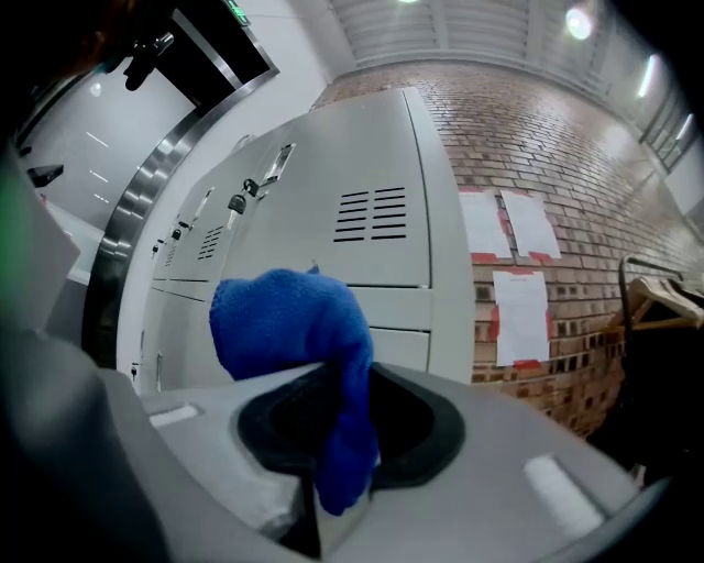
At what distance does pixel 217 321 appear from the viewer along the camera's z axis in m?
0.080

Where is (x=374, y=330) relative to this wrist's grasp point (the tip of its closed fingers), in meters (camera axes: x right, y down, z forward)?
(0.023, -0.015, 0.013)

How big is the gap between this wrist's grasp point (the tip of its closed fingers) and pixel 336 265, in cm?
7.8

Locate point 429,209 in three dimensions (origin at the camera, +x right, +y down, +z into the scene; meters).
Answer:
(0.069, -0.063, 0.136)

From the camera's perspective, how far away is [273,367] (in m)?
0.089

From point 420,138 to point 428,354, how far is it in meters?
0.246

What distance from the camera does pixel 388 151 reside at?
0.174m

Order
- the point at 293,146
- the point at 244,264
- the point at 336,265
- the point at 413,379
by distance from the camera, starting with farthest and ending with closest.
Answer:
the point at 293,146 → the point at 244,264 → the point at 336,265 → the point at 413,379

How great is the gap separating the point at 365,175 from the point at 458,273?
0.472 ft

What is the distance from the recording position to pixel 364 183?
16.8 cm

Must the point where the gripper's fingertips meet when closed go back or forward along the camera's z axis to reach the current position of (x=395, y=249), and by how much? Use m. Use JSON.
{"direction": "forward", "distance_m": 0.028}

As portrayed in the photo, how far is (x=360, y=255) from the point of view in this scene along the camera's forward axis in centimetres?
14.3

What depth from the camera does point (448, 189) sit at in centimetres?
13.6

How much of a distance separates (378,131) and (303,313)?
266 mm

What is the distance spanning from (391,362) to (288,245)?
151 millimetres

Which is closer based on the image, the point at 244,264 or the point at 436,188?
the point at 436,188

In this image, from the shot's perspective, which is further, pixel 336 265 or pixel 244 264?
pixel 244 264

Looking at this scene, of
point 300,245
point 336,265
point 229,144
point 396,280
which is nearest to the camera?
point 396,280

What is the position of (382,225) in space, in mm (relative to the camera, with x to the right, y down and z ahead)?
(26, -49, 145)

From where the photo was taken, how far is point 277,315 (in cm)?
9.0

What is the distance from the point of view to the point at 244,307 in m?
0.087

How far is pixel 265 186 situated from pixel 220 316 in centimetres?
24.4

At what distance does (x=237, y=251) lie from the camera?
0.674ft

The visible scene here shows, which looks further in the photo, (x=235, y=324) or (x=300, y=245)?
(x=300, y=245)

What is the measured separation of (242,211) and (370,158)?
18.2 cm

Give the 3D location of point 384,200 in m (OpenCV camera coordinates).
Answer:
(0.031, -0.078, 0.153)

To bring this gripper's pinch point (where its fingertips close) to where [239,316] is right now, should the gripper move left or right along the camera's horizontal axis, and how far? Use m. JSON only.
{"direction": "left", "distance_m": 0.060}
